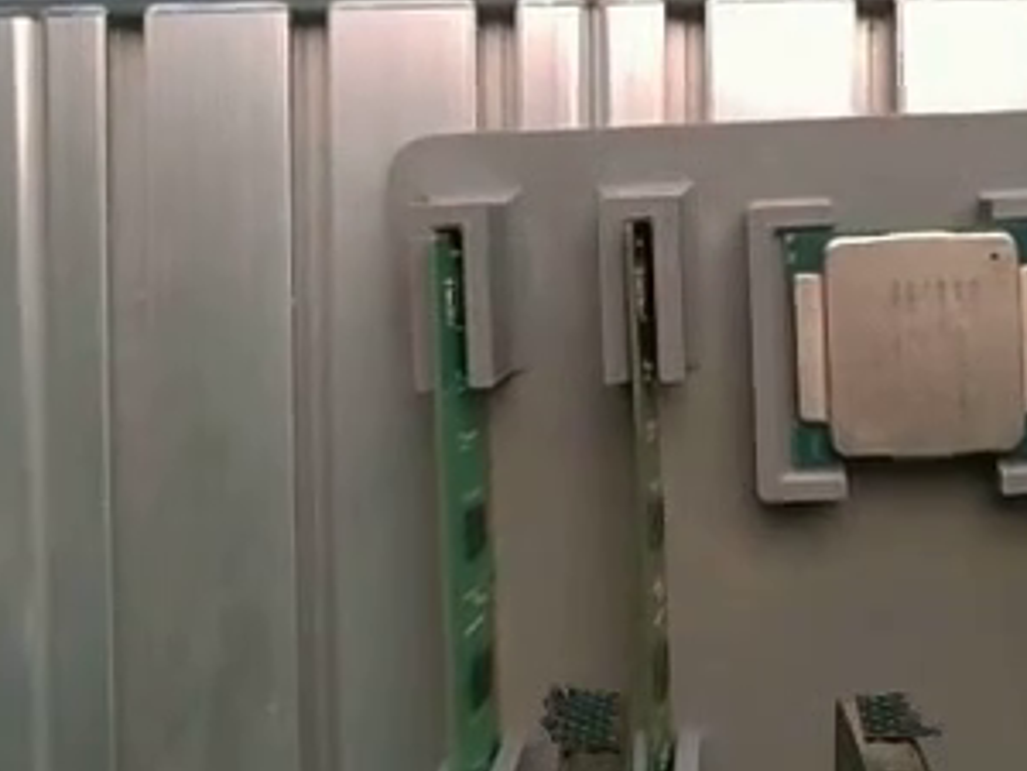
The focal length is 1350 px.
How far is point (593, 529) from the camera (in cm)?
27.6
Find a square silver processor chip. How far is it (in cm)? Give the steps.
Position in the image: (922, 306)
Opposite edges: (926, 234), (926, 457)
Apparent span = 457 - 234 = 223 px
Actual span ≈ 4.3 cm
Depth = focal length × actual span / apparent span = 1350 × 4.3 / 223 = 26.0 cm
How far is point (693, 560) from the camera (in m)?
0.27
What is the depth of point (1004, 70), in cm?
28.3
